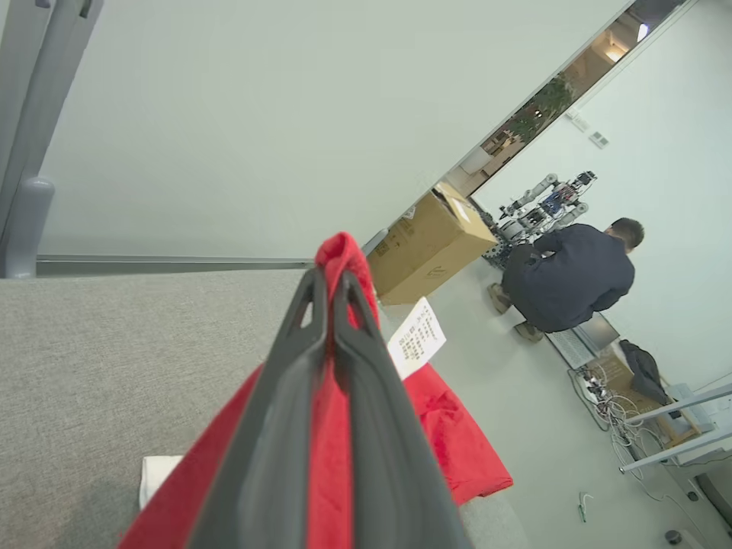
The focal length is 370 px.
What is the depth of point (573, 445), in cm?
184.3
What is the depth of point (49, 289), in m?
0.275
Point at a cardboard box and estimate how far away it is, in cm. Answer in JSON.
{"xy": [431, 244], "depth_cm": 117.0}
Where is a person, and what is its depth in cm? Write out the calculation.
Pixel: (566, 277)
Edge pixels: (553, 230), (589, 319)
Size in the image = sqrt((589 - 553)^2 + (319 - 230)^2) = 96 px
Physical size: about 54.6 cm
Distance = focal length * physical size / size in the image = 370 * 54.6 / 96 = 210.4 cm
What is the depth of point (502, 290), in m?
2.302
